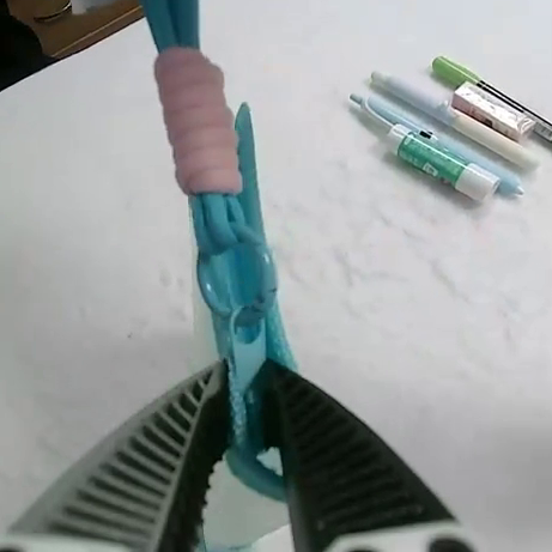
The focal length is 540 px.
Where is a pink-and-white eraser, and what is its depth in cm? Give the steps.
Position in the image: (491, 111)
Edges: (455, 91), (527, 132)
Span in pixels = sqrt((527 - 455)^2 + (132 - 91)^2) = 83 px
Actual span: about 4.8 cm
Distance = focal length * actual span / span in pixels = 540 * 4.8 / 83 = 31.2 cm
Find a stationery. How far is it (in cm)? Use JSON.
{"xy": [467, 127], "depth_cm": 32.4}
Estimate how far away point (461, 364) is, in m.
0.28
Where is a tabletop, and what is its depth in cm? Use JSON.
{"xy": [455, 325], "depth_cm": 29.2}
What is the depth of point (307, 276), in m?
0.31
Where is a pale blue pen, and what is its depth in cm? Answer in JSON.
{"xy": [407, 97], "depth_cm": 33.5}
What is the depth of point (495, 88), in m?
0.33
